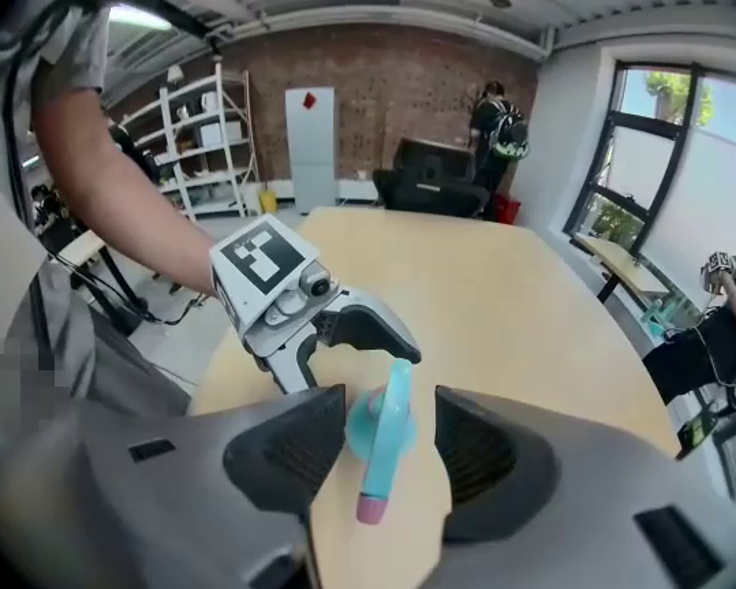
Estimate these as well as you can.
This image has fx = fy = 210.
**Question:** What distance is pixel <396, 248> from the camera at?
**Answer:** 22.0 inches

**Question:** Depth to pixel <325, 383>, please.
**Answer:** 11.6 inches

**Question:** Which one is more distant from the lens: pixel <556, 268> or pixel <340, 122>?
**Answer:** Pixel <340, 122>

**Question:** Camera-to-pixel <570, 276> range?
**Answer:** 19.9 inches

